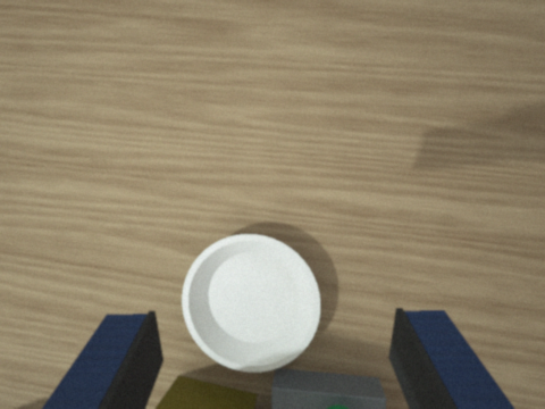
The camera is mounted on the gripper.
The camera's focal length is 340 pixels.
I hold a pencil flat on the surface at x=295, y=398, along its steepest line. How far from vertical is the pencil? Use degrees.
90
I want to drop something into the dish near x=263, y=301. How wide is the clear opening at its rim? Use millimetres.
78
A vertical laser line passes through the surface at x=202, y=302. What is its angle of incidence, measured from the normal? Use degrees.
49
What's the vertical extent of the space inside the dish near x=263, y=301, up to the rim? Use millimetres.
12
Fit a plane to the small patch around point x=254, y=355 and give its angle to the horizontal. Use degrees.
51
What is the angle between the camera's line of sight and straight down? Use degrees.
7
